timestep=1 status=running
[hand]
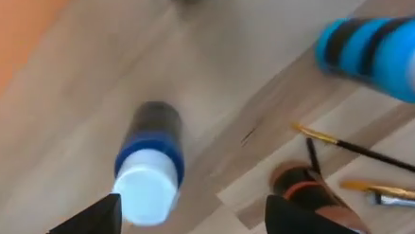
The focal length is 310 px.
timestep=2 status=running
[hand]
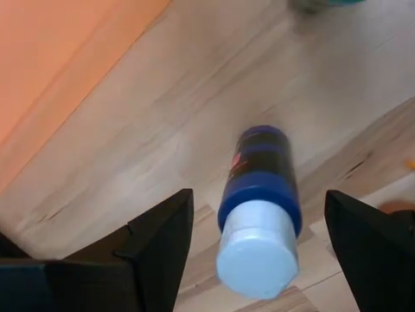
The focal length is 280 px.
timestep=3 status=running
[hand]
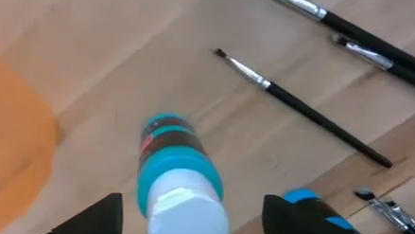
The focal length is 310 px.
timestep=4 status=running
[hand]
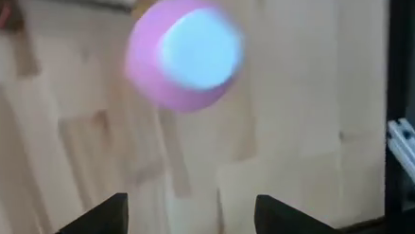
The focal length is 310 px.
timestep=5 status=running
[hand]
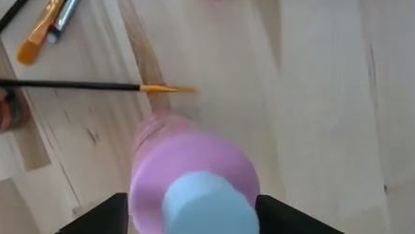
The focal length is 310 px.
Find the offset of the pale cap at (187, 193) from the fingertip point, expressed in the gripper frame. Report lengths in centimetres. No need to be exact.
Left 0 centimeters, then up 2 centimeters, then back 2 centimeters.

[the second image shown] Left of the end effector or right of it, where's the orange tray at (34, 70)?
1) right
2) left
2

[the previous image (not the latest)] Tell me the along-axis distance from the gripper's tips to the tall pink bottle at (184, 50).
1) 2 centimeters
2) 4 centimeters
1

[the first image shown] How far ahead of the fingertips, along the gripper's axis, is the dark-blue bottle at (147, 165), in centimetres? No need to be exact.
2 centimeters.

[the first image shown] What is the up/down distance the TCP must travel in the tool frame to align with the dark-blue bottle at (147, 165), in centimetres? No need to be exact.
Up 1 centimeter.

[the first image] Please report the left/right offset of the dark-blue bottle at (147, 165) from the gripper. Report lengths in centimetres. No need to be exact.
Left 2 centimeters.

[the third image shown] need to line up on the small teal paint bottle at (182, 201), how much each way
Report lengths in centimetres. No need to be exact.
Left 1 centimeter, then up 1 centimeter.

